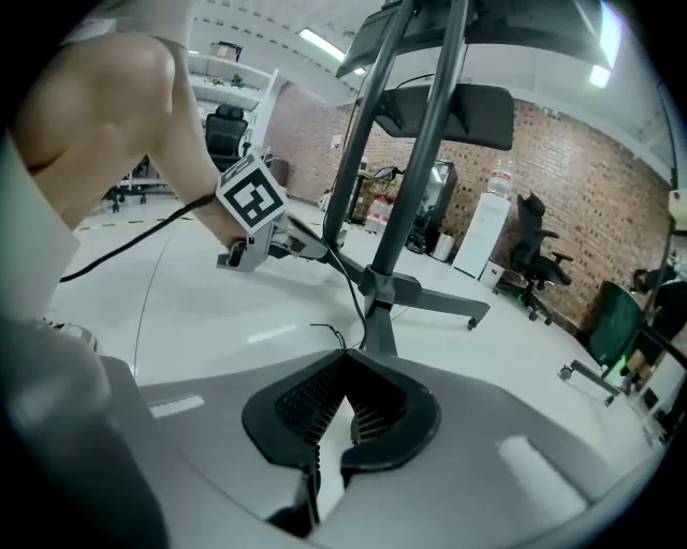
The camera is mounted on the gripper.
In the real scene, the stand at column 413, row 161 and point column 308, row 282 are separated by 422mm, point to point.
Of the two, point column 450, row 189 and the stand at column 413, row 161, the one nearest the camera is the stand at column 413, row 161.
In camera coordinates, point column 308, row 282 has a depth of 500mm.
The distance between the lens and point column 235, row 169 is 154mm.
